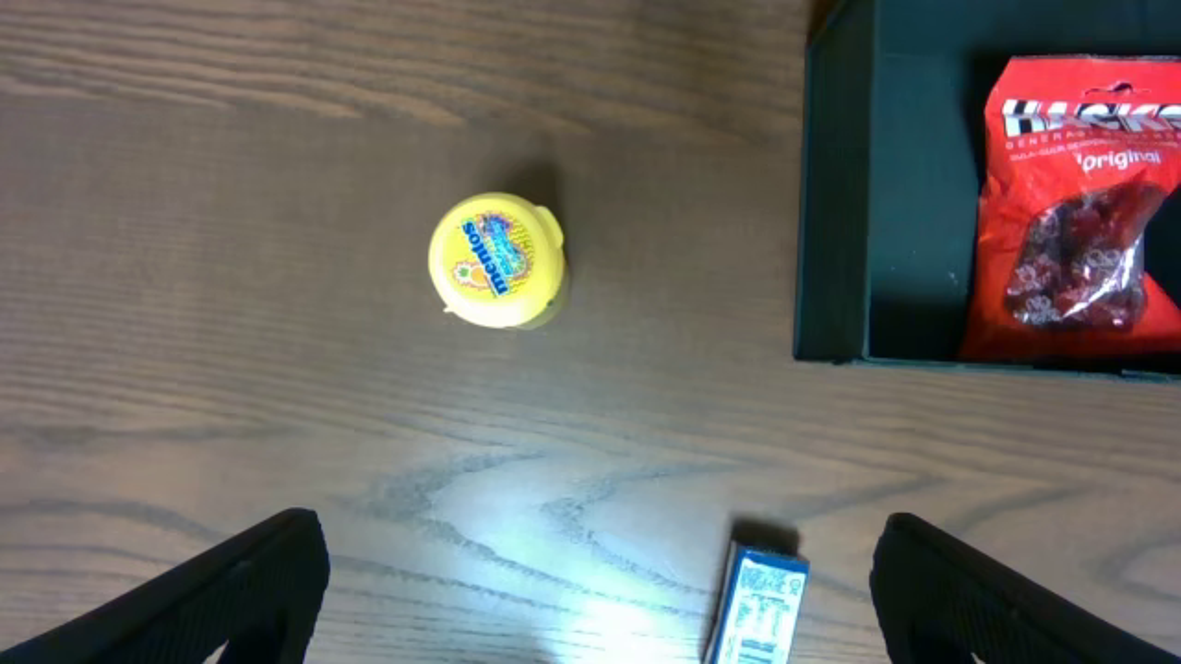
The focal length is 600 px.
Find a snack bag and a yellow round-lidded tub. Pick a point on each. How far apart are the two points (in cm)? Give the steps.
Snack bag: pixel (1080, 111), depth ~ 29.6 cm
Yellow round-lidded tub: pixel (499, 260), depth ~ 24.5 cm
Gap across the image ~ 29.3 cm
Depth gap = 29.6 - 24.5 = 5.1 cm
Total distance = sqrt(gap across the image**2 + depth gap**2) = sqrt(29.3**2 + 5.1**2) = 29.7 cm
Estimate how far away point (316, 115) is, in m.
0.343
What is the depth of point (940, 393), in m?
0.336
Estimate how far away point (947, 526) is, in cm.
33.3
